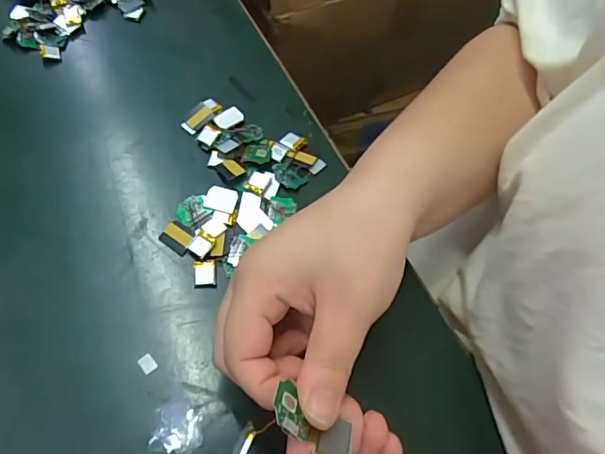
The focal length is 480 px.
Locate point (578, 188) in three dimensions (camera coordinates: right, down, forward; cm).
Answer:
(11.8, -1.7, 22.5)

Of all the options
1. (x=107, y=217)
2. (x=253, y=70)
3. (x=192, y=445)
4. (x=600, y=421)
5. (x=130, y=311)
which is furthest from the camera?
(x=253, y=70)

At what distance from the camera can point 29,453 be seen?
0.25 m

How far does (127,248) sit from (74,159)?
0.296ft

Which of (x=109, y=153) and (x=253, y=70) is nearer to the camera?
(x=109, y=153)

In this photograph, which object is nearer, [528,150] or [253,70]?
[528,150]

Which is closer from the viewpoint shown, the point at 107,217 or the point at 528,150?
the point at 528,150

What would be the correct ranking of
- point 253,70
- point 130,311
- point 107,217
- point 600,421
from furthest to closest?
point 253,70
point 107,217
point 130,311
point 600,421

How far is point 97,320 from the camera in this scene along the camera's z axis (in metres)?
0.29

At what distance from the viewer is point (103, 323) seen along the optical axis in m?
0.29

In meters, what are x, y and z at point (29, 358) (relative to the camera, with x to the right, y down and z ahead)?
(-0.164, 0.079, 0.274)

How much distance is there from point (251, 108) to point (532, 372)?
261mm

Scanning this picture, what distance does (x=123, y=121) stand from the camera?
1.197 ft

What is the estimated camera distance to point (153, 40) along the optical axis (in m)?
0.41

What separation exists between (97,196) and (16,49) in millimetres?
171

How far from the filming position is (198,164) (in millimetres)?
353

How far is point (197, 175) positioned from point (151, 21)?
0.595 feet

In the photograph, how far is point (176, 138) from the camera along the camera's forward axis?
36.3 centimetres

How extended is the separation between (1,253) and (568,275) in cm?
32.5

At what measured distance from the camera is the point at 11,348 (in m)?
0.28

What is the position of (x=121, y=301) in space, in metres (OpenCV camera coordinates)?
(-0.116, 0.048, 0.299)

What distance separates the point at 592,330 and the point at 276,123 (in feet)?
0.82

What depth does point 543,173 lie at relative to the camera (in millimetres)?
250
